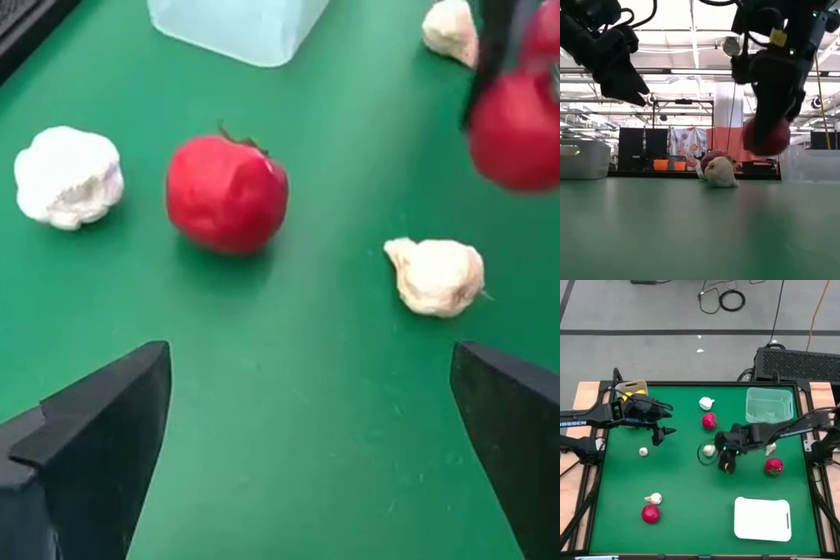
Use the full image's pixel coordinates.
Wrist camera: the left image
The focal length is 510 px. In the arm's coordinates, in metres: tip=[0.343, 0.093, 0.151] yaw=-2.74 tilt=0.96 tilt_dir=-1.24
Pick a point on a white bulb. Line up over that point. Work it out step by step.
White bulb: at (69, 175)
Spot straight below the gripper: (257, 514)
Gap right in the picture ≈ -0.109 m
Gap up in the picture ≈ 0.160 m
Picture right, in the arm's axes = (cos(yaw), sin(yaw)) = (cos(-2.74), sin(-2.74)) = (-0.920, -0.391)
Picture up, in the arm's axes = (-sin(yaw), cos(yaw)) = (0.391, -0.920)
Move = gap right × picture right + gap up × picture up = -0.109 × (-0.920, -0.391) + 0.160 × (0.391, -0.920) = (0.163, -0.105) m
New position = tip + move = (0.343, 0.093) + (0.163, -0.105) = (0.506, -0.012) m
Length of the move = √(0.163² + (-0.105)²) = 0.194 m
Lined up already (within 0.02 m)? 0.194 ≥ 0.02, so no
